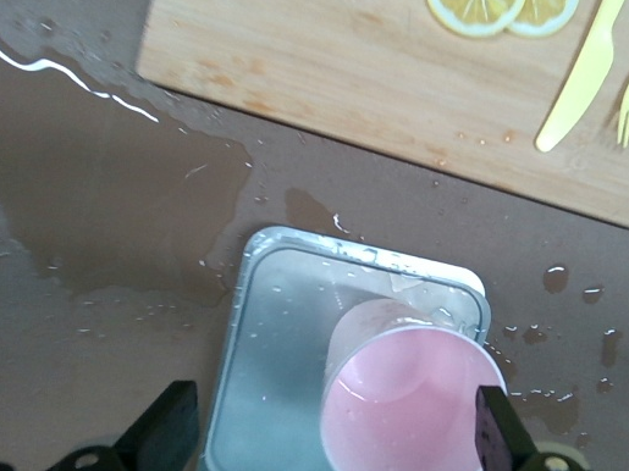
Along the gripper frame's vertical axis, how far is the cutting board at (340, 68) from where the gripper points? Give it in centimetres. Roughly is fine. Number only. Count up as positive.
+15
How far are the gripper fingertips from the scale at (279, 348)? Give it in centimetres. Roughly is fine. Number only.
11
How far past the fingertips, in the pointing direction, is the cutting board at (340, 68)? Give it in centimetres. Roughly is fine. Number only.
12
